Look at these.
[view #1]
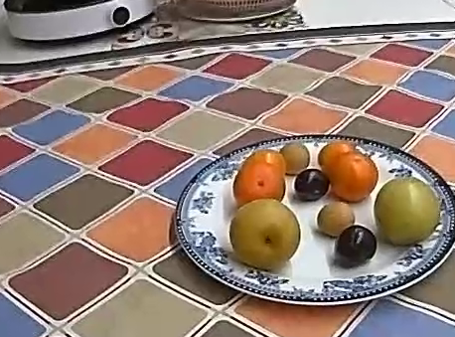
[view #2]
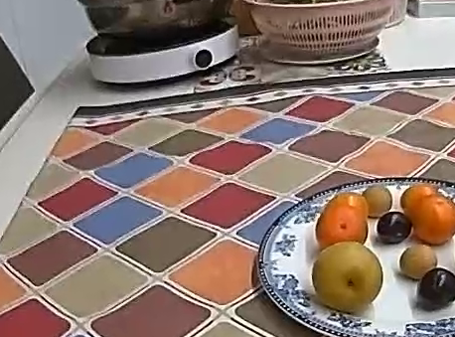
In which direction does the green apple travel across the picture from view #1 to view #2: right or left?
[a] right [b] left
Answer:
[a]
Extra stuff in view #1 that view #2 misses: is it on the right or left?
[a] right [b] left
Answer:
[a]
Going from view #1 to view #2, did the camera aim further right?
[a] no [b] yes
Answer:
[a]
